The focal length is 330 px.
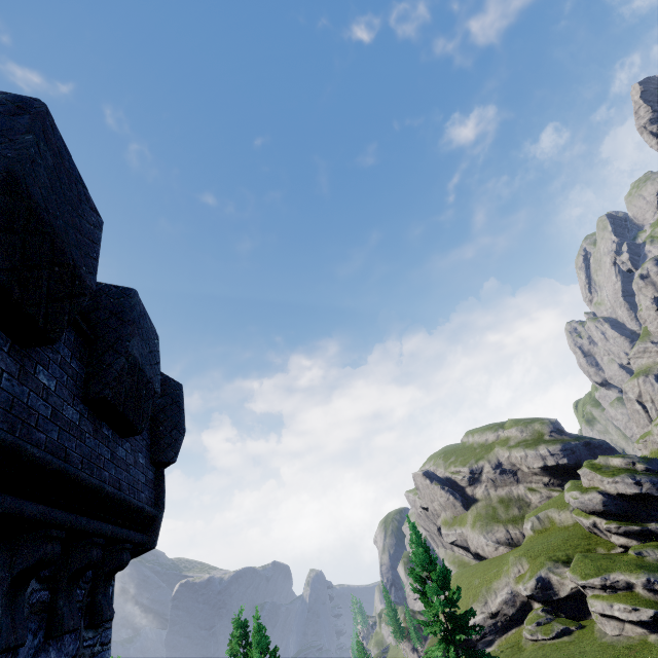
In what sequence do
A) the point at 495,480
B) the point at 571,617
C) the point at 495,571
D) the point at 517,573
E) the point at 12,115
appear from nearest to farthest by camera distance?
the point at 12,115
the point at 571,617
the point at 517,573
the point at 495,571
the point at 495,480

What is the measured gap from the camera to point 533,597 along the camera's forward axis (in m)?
44.2

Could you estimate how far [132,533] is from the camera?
495 cm

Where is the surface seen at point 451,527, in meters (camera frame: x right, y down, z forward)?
(27.19, 44.03, 72.81)

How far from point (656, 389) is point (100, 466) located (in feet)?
339

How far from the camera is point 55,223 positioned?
2.83 meters

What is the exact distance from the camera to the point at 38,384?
314 cm

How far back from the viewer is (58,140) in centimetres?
315

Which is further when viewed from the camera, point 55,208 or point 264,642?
point 264,642

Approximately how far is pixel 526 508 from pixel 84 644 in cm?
7947

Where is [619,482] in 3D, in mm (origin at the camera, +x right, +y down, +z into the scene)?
(36388, 19257, 41219)

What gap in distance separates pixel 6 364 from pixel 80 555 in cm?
257

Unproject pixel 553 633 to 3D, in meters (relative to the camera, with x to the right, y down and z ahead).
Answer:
(26.63, 36.14, 39.00)

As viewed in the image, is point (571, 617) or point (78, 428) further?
point (571, 617)

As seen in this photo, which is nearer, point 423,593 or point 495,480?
point 423,593

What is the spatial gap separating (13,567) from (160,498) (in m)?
3.33

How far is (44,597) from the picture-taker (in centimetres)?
349

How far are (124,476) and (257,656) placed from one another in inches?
1441

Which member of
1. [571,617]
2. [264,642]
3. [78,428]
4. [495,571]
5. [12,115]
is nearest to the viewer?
[12,115]

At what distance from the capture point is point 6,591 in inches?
112

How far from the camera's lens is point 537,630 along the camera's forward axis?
132ft

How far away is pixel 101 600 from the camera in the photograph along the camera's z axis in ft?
14.2

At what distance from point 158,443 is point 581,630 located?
5671 cm
